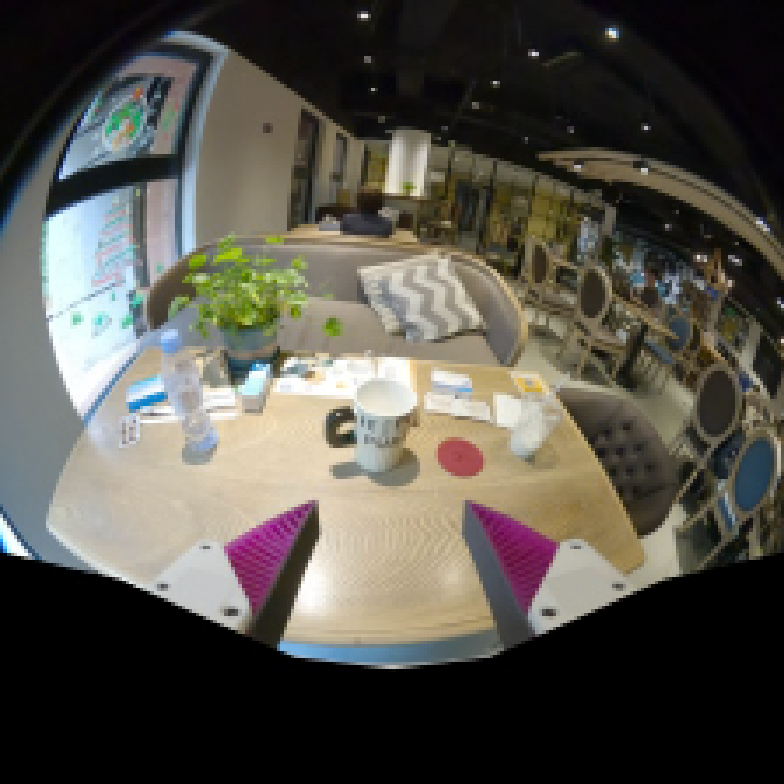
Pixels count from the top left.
Question: To bring the potted plant to the middle of the view, should the image content be dragged right or left?
Answer: right

Question: If the potted plant stays put and the white mug is nudged sideways toward it, is the white mug nudged right or left?
Answer: left

Question: Taking image rows numbered from the top, is the row of the white mug minus the row of the potted plant positive or negative?
Answer: positive

Question: Ranking the objects by how close they appear to the image's bottom edge, closest first, does the white mug rank above the potted plant?
Answer: yes

